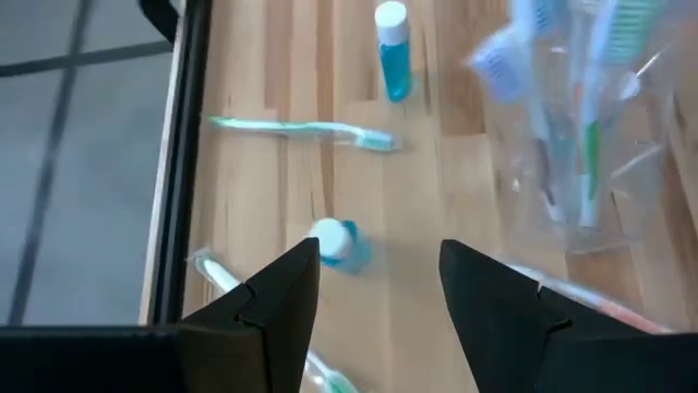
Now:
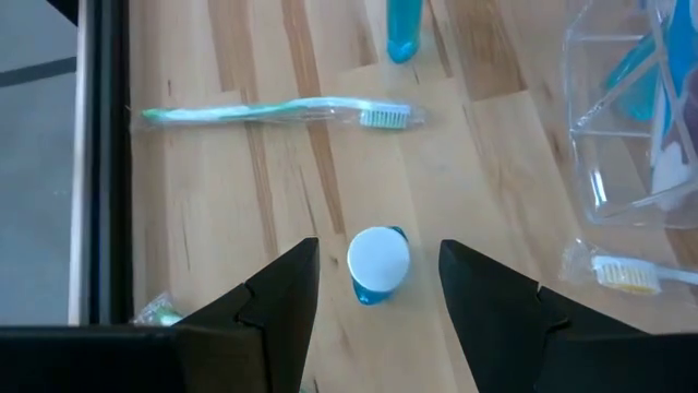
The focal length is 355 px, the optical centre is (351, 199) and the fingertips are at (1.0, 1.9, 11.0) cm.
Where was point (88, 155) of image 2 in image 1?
[171, 146]
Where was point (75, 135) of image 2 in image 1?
[164, 130]
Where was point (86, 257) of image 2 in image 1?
[161, 230]
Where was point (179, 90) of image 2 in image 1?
[235, 104]
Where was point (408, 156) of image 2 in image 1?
[386, 173]
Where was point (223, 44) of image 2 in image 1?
[270, 72]
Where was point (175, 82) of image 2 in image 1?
[233, 98]
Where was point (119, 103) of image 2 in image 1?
[194, 110]
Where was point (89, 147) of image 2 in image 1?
[172, 142]
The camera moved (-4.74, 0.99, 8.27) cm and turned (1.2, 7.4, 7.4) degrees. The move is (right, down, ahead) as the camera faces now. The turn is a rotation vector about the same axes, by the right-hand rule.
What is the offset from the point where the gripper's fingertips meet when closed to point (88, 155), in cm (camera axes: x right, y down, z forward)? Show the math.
Match in image 1: (171, 146)
Lens distortion: small
Without the rotation = (171, 146) rotated by (-1.2, -7.4, -7.4) degrees = (104, 178)
Shift in y = 178 - 155 = 23 px
Pixels from centre = 178 - 199 = -21 px
Depth = (focal length · move down - pixels from centre · move ahead) / shift = (355 · 0.99 - (-21) · 8.27) / 23 = (351.45 - (-173.67)) / 23 = 525.12 / 23 = 22.8 cm
Right of the camera ≈ -17.1 cm
Down from the camera ≈ -2.9 cm
From the fingertips = (right, down, depth) - fingertips = (-17.1, -2.9, 22.8) - (1.0, 1.9, 11.0) = (-18.1, -4.8, 11.8) cm
Between the fingers? no
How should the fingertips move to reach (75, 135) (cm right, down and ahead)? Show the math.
Match in image 1: (164, 130)
Lens distortion: small
Without the rotation = (164, 130) rotated by (-1.2, -7.4, -7.4) degrees = (94, 162)
Shift in y = 162 - 135 = 27 px
Pixels from centre = 162 - 199 = -37 px
Depth = (focal length · move down - pixels from centre · move ahead) / shift = (355 · 0.99 - (-37) · 8.27) / 27 = (351.45 - (-305.99)) / 27 = 657.44 / 27 = 24.3 cm
Right of the camera ≈ -19.2 cm
Down from the camera ≈ -4.4 cm
From the fingertips = (right, down, depth) - fingertips = (-19.2, -4.4, 24.3) - (1.0, 1.9, 11.0) = (-20.2, -6.3, 13.3) cm
Between the fingers? no
